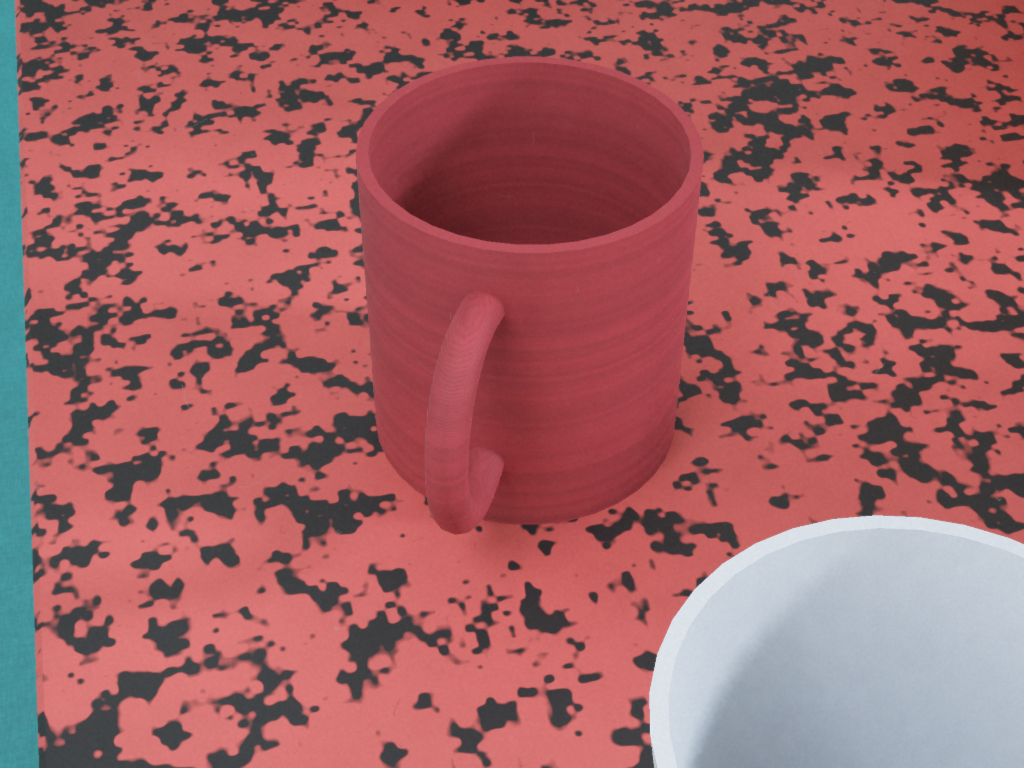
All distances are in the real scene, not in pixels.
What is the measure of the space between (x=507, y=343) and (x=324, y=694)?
93 mm

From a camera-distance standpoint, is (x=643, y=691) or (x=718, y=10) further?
(x=718, y=10)

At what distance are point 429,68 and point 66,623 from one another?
27.1 centimetres

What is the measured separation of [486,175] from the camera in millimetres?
419

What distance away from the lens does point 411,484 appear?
0.407 m

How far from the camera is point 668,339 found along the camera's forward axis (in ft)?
1.245

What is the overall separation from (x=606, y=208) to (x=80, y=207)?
185 millimetres

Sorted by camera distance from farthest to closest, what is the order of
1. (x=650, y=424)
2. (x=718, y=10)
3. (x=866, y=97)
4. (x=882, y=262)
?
(x=718, y=10) → (x=866, y=97) → (x=882, y=262) → (x=650, y=424)

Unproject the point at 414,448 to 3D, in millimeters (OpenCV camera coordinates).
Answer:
(-25, 17, 396)

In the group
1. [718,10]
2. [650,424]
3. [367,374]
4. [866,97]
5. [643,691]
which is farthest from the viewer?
[718,10]

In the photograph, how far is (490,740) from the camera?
34.9cm

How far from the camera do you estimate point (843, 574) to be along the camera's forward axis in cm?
27.4

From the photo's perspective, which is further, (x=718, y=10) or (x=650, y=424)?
(x=718, y=10)

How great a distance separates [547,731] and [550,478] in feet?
0.218

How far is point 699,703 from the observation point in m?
0.267

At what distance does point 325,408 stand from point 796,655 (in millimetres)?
186

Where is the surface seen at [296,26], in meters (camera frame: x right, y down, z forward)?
(-0.083, -0.137, 0.586)

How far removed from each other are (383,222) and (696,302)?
0.142 metres

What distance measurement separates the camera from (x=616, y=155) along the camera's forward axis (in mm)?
407

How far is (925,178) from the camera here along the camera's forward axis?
51.4cm

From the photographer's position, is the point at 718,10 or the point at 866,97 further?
the point at 718,10

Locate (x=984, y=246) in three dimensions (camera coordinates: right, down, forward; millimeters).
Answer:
(151, -44, 487)

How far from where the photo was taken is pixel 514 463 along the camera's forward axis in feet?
1.256
